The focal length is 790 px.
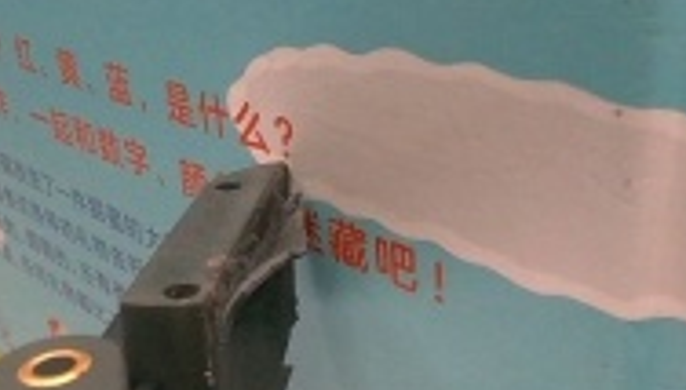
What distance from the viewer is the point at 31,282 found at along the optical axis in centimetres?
20.7

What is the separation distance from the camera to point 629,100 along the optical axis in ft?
0.213

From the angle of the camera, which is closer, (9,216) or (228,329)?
(228,329)

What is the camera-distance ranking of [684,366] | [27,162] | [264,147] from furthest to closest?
1. [27,162]
2. [264,147]
3. [684,366]

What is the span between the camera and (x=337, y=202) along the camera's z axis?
9.4 centimetres

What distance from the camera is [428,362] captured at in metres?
0.091

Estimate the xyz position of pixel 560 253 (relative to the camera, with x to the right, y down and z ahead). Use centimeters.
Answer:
(2.1, 0.6, 7.4)

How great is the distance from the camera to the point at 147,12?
0.115 meters

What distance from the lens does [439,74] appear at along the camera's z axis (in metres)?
0.078

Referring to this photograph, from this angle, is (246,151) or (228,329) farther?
(246,151)

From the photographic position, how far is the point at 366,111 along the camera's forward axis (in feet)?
0.282

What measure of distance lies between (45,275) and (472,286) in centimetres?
14.5

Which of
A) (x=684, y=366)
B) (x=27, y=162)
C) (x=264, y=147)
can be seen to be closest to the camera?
(x=684, y=366)

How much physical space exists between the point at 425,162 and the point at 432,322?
0.73 inches

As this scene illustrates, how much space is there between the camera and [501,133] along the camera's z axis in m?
0.075

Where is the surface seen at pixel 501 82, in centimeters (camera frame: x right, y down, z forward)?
(1.5, -1.1, 7.3)

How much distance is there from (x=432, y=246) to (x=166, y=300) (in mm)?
29

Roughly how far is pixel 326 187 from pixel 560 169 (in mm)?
31

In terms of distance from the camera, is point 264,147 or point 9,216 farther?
point 9,216

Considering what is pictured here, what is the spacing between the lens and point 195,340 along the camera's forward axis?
0.236 ft

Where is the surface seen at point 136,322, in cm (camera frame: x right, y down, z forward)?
(-1.8, 1.1, 7.3)

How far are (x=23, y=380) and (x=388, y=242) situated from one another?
3.9 cm
